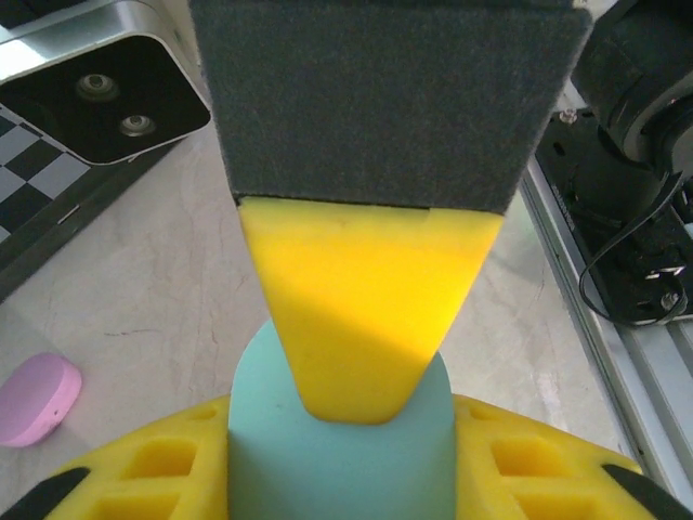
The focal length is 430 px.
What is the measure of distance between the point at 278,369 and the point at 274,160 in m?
0.04

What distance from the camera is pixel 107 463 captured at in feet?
0.20

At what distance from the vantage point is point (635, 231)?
0.29m

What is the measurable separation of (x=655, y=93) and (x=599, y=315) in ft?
0.46

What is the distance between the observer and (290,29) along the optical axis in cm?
4.0

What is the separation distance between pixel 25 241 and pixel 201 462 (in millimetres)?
360

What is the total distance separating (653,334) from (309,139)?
0.31 m

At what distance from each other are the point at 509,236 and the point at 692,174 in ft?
0.37

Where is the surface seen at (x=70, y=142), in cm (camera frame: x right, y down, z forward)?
(-7.8, -3.4, 12.1)

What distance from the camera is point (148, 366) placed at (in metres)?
0.30

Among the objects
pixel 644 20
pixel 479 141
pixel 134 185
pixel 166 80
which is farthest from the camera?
pixel 134 185

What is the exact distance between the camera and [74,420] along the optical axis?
28.4cm

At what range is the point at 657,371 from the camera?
257mm

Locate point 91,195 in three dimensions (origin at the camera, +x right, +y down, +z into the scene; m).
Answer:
(-0.217, -0.057, 0.367)

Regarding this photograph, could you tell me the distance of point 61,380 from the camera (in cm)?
27.5

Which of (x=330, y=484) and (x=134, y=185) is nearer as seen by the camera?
(x=330, y=484)

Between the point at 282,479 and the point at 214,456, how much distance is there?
1.2 cm

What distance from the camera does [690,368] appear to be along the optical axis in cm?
25.6

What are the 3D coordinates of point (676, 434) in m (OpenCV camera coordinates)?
(0.189, 0.097, 0.236)

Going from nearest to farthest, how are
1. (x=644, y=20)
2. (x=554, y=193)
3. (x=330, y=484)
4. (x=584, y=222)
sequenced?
(x=330, y=484)
(x=644, y=20)
(x=584, y=222)
(x=554, y=193)

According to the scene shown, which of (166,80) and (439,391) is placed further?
(166,80)

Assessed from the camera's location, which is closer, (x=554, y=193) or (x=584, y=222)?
(x=584, y=222)

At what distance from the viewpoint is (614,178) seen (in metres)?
0.28
